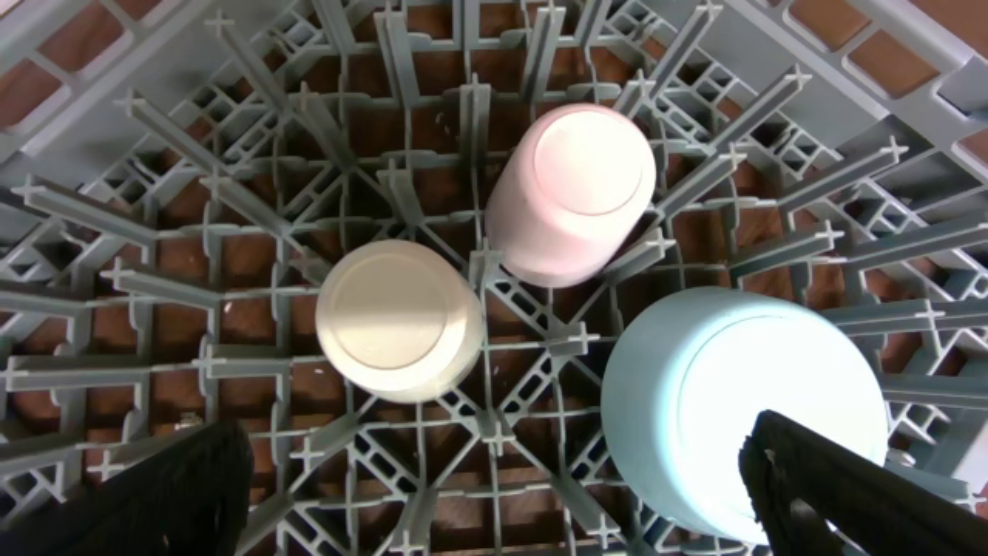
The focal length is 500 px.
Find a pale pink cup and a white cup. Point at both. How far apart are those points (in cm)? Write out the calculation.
Pale pink cup: pixel (575, 187), depth ≈ 20.1 cm
White cup: pixel (399, 323), depth ≈ 18.8 cm
Difference in the image plane ≈ 8.6 cm
Depth difference = 20.1 − 18.8 = 1.3 cm
Distance = √(difference in the image plane² + depth difference²) = √(8.6² + 1.3²) = 8.7 cm
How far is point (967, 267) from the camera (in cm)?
30.5
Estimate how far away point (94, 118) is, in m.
0.26
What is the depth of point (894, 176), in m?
0.30
